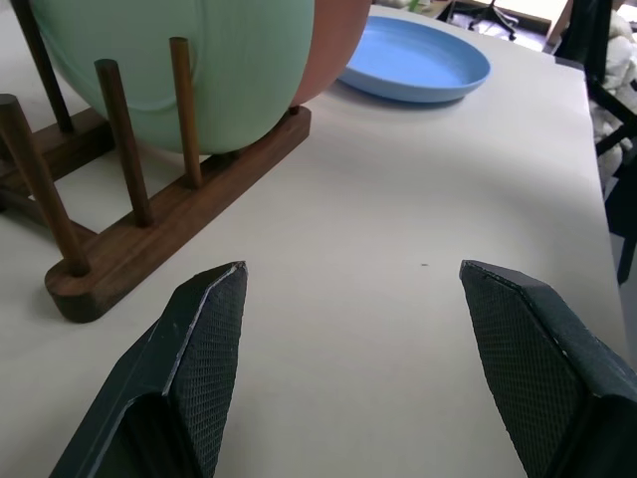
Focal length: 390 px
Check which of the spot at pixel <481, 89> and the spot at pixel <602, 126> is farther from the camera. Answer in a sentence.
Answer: That would be the spot at pixel <602, 126>.
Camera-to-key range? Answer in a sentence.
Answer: I don't see any key in this image.
